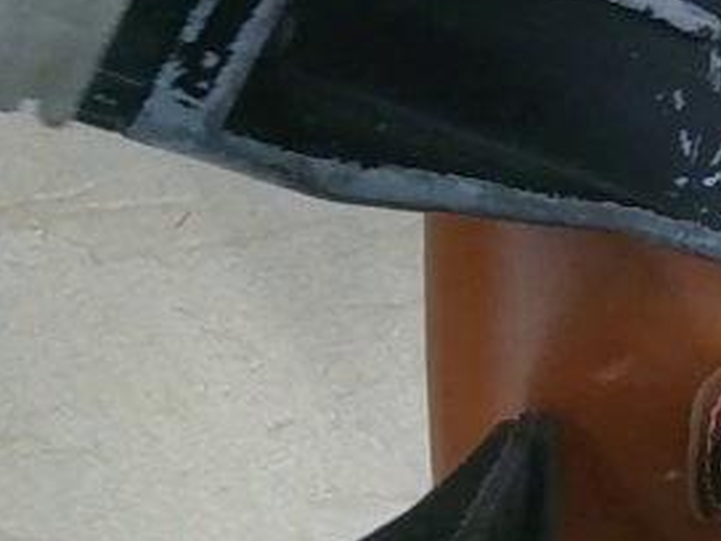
Where along the depth axis is pixel (x=192, y=258), counting from the camera? Tell me briefly.
Roughly 19.6 centimetres from the viewpoint.
Where along the depth axis is the brown leather folding card holder seen at (x=613, y=330), counting from the camera? Tell me briefly.
Roughly 14.3 centimetres from the viewpoint.
Where along the depth axis is pixel (x=237, y=200), counting from the camera? Tell me briefly.
Roughly 19.1 centimetres from the viewpoint.
Where along the depth axis is pixel (x=157, y=14), counting from the camera? Tell me briefly.
Roughly 7.2 centimetres from the viewpoint.
